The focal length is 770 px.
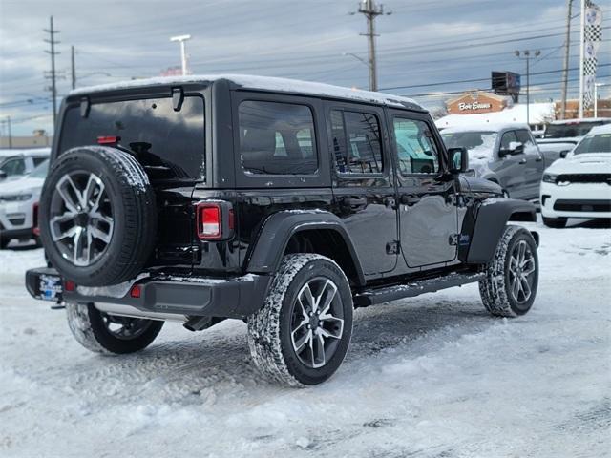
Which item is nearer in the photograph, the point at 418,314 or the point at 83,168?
the point at 83,168

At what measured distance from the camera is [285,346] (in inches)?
180

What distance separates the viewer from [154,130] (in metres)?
4.78

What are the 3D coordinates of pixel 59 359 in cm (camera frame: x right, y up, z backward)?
(-183, -97, -573)

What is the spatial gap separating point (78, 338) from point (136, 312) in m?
1.16

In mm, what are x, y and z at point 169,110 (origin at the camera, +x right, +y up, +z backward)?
(-837, 731, -4734)

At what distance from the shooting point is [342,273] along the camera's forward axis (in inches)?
197

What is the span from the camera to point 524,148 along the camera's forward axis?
1447 centimetres

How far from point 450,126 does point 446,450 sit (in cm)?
1131

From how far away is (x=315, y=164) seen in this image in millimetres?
5148

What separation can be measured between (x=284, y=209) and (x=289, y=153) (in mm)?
430

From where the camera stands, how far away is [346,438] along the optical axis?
3902mm

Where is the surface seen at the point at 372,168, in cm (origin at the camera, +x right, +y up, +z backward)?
(50, 45, -567)

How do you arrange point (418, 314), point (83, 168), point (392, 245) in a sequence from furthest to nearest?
point (418, 314), point (392, 245), point (83, 168)

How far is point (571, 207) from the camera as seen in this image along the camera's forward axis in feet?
40.9

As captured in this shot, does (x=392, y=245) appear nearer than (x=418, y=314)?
Yes

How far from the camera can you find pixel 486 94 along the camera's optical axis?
507 inches

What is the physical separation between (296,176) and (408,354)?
158cm

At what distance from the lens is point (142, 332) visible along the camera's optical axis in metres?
5.95

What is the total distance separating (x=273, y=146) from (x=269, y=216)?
50 centimetres

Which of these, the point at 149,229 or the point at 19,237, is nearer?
the point at 149,229

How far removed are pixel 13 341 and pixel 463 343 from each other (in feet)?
11.9

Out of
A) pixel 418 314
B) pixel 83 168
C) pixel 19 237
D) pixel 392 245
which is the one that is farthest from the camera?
pixel 19 237
